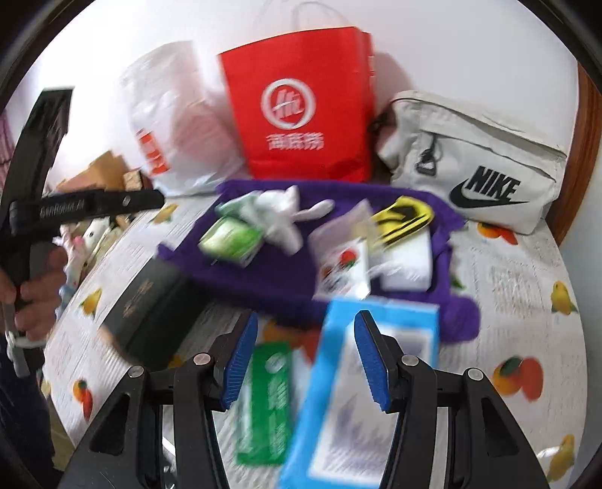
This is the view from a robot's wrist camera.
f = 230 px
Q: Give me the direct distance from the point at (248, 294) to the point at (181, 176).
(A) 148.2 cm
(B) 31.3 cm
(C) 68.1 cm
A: (B) 31.3 cm
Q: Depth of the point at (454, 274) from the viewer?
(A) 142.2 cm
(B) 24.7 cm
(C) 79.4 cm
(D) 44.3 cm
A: (B) 24.7 cm
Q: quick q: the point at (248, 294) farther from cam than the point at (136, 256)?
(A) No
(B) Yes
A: (A) No
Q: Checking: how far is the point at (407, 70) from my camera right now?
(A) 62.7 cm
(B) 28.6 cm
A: (B) 28.6 cm
